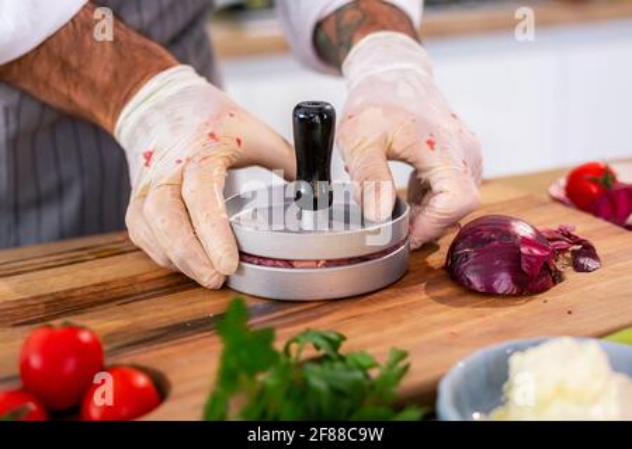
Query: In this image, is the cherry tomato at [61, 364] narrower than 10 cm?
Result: Yes.
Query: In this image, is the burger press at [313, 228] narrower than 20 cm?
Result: Yes.
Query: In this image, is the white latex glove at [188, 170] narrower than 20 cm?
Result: Yes.
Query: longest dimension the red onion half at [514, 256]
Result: Around 9.5 cm.
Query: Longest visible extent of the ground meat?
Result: Around 10.3 cm.
